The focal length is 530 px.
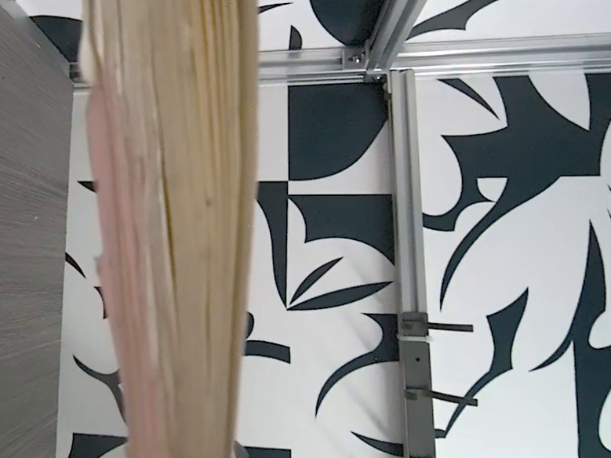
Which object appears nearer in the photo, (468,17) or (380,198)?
(468,17)

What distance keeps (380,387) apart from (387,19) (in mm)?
417

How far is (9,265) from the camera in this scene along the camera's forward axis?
1.561ft

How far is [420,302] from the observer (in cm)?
70.9

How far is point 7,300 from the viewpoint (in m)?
0.476

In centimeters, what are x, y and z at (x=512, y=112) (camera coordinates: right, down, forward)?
(25.4, -14.4, 76.8)

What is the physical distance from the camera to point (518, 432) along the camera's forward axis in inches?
28.62

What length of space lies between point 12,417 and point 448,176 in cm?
59.1

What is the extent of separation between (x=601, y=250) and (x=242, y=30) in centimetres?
77.3

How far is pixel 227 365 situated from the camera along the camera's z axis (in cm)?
7.6

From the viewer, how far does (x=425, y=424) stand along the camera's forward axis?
0.689m

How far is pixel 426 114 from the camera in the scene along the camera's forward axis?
757 mm

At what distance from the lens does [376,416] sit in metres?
0.717

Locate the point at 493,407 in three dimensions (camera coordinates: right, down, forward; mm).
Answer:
(213, 200, 728)

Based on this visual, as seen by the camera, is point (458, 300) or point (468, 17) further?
point (458, 300)

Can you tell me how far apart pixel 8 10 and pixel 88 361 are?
43.6 centimetres

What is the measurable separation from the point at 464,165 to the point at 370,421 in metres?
0.329

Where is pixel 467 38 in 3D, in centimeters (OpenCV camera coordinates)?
(19.2, -22.8, 72.9)

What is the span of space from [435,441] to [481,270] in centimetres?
20.3

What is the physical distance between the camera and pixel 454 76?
766 mm
